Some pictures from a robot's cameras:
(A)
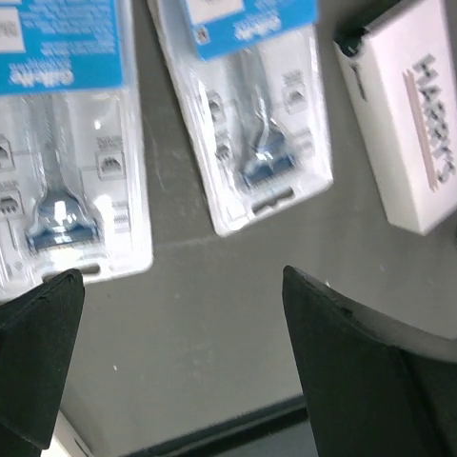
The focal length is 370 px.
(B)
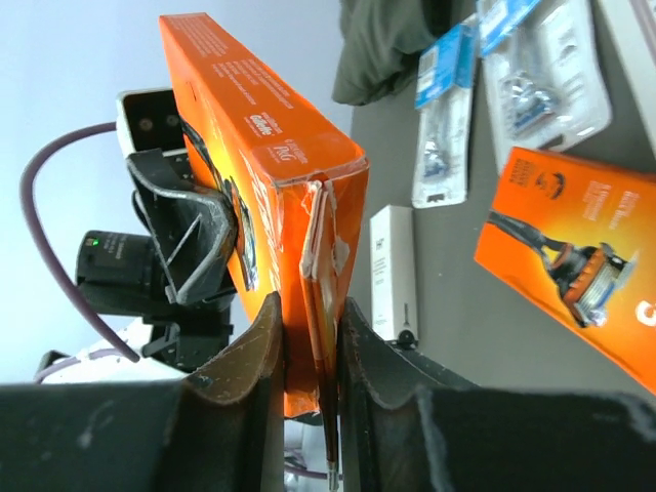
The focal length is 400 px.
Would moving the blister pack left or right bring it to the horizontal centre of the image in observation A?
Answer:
right
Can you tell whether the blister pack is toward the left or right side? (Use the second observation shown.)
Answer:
right
